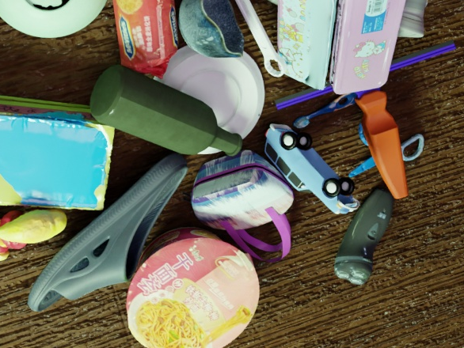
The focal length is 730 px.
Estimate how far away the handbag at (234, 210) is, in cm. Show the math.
Edge pixels: (252, 150), (252, 258)
Real size parallel to the image plane ≈ 14.6 cm
Size in pixels = 258 − 150 = 108 px
Depth = focal length × real size ÷ size in pixels = 730 × 14.6 ÷ 108 = 98.7 cm
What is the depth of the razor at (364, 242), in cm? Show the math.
Edge pixels: (381, 187), (348, 281)
Real size parallel to the image plane ≈ 14.2 cm
Size in pixels = √((381 − 348)² + (281 − 187)²) = 100 px
Depth = focal length × real size ÷ size in pixels = 730 × 14.2 ÷ 100 = 103.7 cm
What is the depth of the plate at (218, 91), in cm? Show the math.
Edge pixels: (173, 55), (258, 120)
Real size parallel to the image plane ≈ 14.2 cm
Size in pixels = √((258 − 173)² + (120 − 55)²) = 107 px
Depth = focal length × real size ÷ size in pixels = 730 × 14.2 ÷ 107 = 96.9 cm
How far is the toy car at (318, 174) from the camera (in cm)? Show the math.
Edge pixels: (270, 124), (353, 211)
Real size parallel to the image plane ≈ 15.7 cm
Size in pixels = √((353 − 270)² + (211 − 124)²) = 120 px
Depth = focal length × real size ÷ size in pixels = 730 × 15.7 ÷ 120 = 95.5 cm
